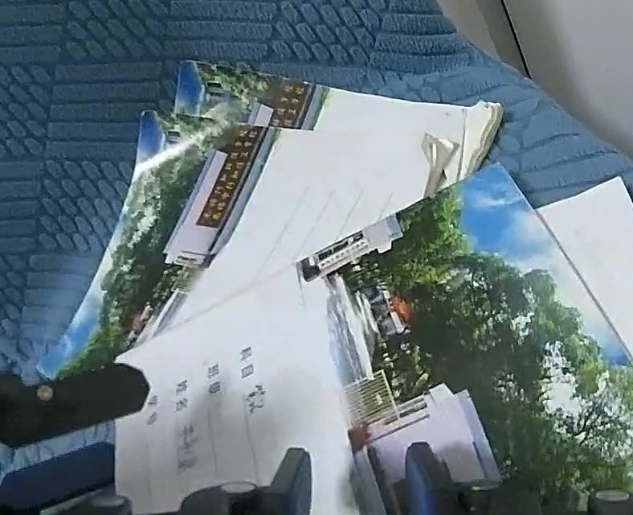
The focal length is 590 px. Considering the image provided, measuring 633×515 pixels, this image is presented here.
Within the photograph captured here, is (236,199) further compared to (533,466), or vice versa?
(236,199)

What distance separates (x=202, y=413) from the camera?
0.749 feet

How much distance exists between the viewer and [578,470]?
14.2 cm

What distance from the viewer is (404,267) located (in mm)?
224

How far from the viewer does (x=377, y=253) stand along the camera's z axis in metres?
0.236

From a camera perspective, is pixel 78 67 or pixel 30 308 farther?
pixel 30 308

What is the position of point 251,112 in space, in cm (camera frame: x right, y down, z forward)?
(-3.7, -8.3, 33.6)

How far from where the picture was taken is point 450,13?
0.425 meters

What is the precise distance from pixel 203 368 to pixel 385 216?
0.100 metres

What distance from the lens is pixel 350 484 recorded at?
17.4 centimetres

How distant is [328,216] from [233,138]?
9.2cm

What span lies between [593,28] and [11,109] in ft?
1.147

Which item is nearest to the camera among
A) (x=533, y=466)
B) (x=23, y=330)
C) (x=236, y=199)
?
(x=533, y=466)

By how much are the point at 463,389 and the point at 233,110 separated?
22.6 centimetres

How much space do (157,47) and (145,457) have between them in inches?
8.78

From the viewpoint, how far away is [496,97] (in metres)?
0.275

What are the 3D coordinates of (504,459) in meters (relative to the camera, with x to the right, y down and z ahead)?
(0.053, 0.056, 0.155)

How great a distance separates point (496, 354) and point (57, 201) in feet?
0.925

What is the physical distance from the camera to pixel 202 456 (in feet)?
0.697

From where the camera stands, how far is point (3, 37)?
0.935 ft

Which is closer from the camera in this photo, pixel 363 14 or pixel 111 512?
pixel 111 512

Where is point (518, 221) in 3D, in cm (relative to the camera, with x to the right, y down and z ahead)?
(7.4, -1.4, 21.2)

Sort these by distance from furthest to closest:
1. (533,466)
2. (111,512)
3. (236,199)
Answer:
(236,199)
(533,466)
(111,512)
